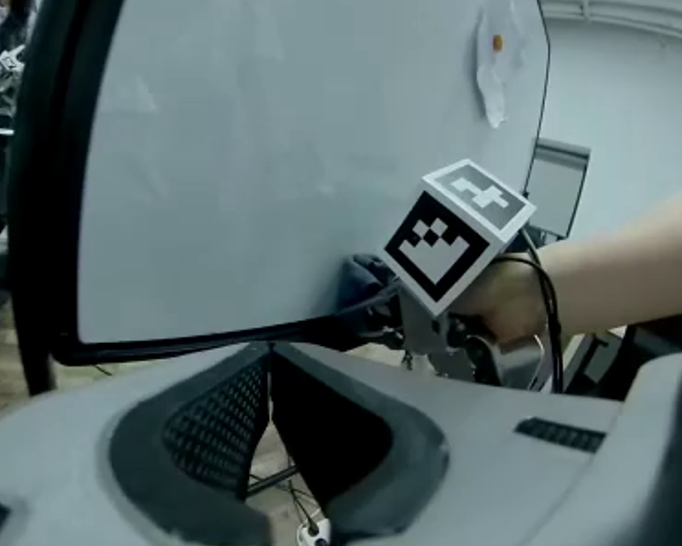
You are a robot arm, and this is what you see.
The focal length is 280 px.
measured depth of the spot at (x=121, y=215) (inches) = 5.0
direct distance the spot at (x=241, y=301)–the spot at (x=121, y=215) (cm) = 12.3
